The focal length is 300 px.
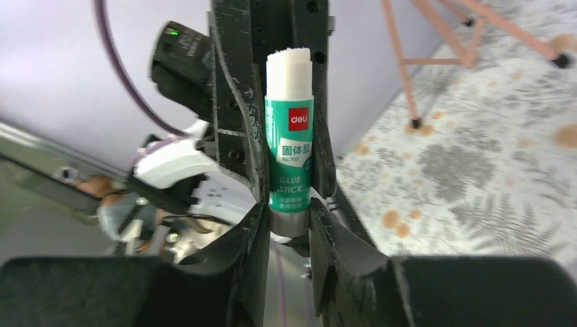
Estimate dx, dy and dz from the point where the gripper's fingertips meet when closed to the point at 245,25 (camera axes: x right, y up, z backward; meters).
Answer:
(-0.024, 0.095, -0.010)

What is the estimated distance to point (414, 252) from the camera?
0.516m

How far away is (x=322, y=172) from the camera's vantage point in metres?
0.119

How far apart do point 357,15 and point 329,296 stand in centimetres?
76.7

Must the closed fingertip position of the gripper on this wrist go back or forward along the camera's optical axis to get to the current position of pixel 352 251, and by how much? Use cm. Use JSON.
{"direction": "back", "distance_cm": 7.0}

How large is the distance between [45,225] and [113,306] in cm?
276.8

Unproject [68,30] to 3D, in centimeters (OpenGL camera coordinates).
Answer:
(-47.1, 28.8, -61.4)

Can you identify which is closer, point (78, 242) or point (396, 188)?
point (396, 188)

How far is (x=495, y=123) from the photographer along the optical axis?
1.647 ft

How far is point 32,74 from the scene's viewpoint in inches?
25.47

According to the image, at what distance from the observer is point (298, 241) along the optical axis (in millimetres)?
575

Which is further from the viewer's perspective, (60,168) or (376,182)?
(60,168)

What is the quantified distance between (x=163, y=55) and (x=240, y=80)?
0.414 feet

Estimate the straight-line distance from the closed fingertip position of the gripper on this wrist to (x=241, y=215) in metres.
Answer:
0.407

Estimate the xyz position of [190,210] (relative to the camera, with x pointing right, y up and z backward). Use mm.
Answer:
(-176, -77, -513)

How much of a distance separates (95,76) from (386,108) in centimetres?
70.7

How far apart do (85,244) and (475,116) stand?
2.500 meters

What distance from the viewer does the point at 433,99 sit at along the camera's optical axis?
64.8 centimetres

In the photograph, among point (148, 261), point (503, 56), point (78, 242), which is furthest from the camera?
point (78, 242)

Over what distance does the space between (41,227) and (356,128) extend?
2417 millimetres

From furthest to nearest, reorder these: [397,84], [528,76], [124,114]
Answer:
[397,84], [124,114], [528,76]

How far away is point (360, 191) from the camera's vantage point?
69.9 centimetres

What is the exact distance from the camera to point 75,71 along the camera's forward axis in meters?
0.656

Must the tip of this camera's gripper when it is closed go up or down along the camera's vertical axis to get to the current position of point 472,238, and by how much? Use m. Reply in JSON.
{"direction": "down", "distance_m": 0.092}

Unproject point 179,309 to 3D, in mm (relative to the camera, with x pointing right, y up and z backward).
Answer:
(-16, -20, -41)

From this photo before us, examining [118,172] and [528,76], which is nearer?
[528,76]

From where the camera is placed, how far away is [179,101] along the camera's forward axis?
0.277 metres
